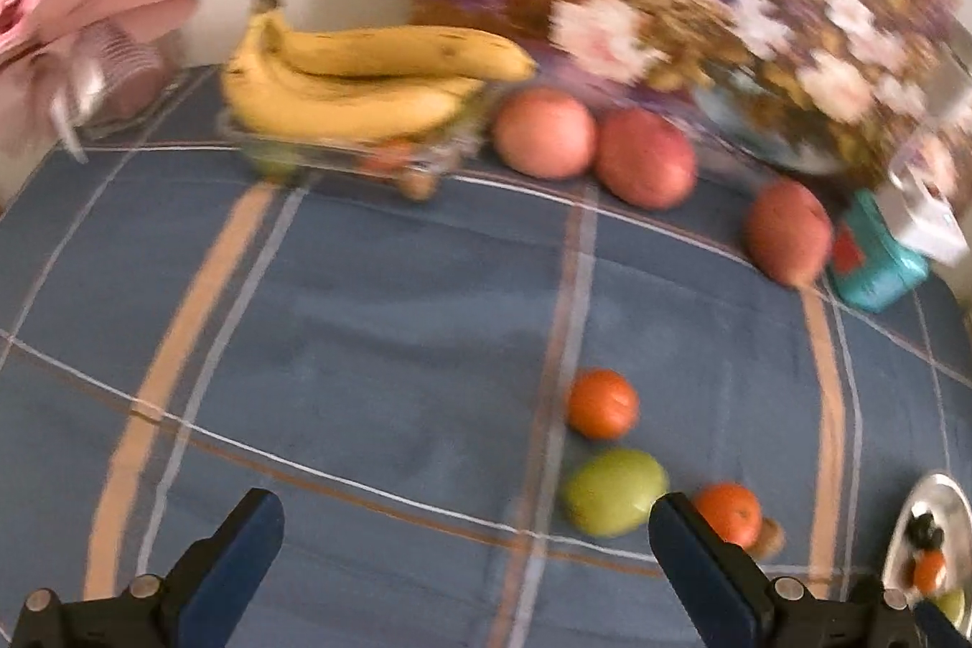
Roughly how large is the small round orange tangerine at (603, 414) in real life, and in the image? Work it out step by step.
Actual span ≈ 3.6 cm
Opposite edges: (603, 369), (603, 440)
Apparent span = 440 − 369 = 71 px
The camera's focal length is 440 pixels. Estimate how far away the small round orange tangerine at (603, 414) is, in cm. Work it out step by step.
Distance = focal length × actual span / apparent span = 440 × 3.6 / 71 = 22.3 cm
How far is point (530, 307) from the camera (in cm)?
25.6
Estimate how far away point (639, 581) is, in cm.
19.7
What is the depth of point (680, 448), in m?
0.227
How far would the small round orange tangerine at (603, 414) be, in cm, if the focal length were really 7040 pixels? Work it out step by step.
Distance = focal length × actual span / apparent span = 7040 × 3.6 / 71 = 357.0 cm
